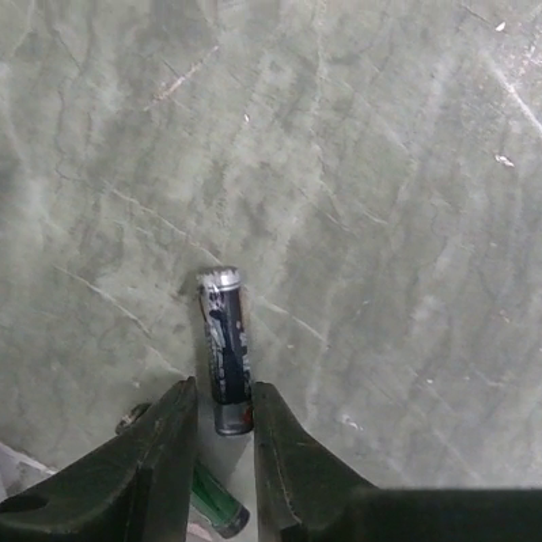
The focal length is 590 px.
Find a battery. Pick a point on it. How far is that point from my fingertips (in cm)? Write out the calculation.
Where the fingertips would meet: at (221, 397), depth ≈ 14.9 cm
Battery: at (219, 281), depth ≈ 14.2 cm
Forward = object depth - fingertip depth = 14.2 - 14.9 = -0.7 cm
Right of the fingertips ≈ 0.0 cm
Down from the fingertips ≈ -2.9 cm
Straight-line distance = sqrt(forward^2 + right^2 + down^2) = sqrt((-0.7)^2 + 0.0^2 + (-2.9)^2) = 3.0 cm
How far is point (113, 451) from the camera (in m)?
0.098
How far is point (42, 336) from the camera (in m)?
0.146
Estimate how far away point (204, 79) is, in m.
0.132
